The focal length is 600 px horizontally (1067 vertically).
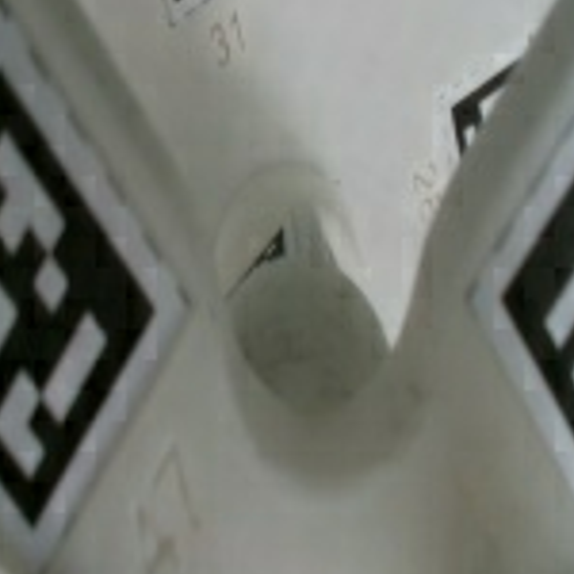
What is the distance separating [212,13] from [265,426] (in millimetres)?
109

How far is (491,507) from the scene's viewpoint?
0.220 feet

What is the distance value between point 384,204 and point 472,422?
0.111m

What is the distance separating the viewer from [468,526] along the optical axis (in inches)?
2.69

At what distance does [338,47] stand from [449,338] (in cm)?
11.0

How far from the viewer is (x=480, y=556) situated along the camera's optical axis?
0.227 ft

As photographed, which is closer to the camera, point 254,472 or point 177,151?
point 254,472

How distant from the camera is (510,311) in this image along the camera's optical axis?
0.060m

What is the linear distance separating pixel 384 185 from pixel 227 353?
0.376ft

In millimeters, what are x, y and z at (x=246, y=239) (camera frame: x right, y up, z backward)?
(-10, 7, -156)

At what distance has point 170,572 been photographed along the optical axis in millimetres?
68

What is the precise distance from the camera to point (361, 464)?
0.067 m

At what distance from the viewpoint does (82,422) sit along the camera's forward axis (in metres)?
0.063

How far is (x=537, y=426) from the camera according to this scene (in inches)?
2.48

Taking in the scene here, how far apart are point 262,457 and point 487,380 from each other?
0.96 inches

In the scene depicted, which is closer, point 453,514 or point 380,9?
point 453,514

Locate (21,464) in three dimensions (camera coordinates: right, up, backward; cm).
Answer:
(-2.8, -1.0, -6.3)

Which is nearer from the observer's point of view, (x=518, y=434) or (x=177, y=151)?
(x=518, y=434)

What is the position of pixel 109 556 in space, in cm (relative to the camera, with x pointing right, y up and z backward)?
(-2.0, -1.7, -6.7)

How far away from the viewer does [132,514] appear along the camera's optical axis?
0.066 metres

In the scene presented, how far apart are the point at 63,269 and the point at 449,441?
4.2 centimetres
